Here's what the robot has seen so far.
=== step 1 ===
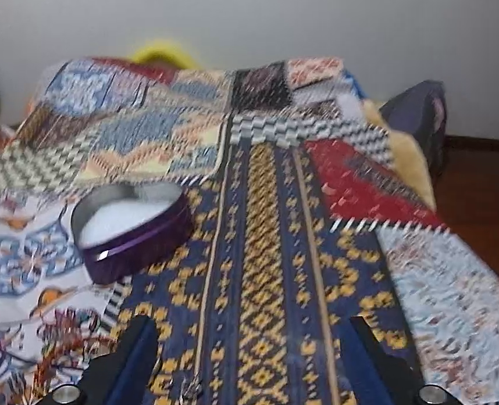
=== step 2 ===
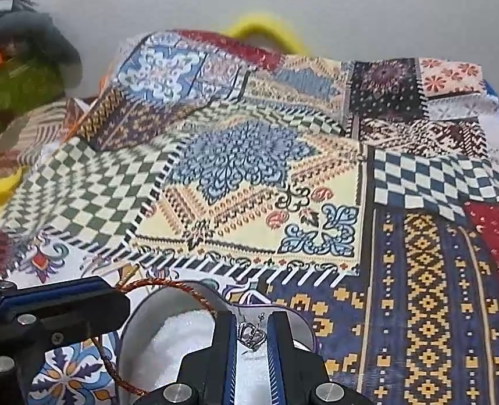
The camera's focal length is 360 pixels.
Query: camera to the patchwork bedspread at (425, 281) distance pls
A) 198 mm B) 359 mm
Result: A
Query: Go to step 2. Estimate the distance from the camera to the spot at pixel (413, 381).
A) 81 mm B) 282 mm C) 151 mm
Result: C
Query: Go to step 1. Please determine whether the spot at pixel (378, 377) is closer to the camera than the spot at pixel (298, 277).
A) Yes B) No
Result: A
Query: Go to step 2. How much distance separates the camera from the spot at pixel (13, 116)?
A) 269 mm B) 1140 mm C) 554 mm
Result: B
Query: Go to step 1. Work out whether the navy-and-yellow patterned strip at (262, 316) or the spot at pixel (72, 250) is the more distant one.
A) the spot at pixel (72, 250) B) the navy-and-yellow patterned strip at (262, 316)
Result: A
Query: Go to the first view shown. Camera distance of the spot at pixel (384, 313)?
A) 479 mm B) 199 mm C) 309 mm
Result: B
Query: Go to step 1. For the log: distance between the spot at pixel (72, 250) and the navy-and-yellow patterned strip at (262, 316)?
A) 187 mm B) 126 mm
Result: A
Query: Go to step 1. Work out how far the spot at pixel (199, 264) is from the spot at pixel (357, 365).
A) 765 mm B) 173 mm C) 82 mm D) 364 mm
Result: B
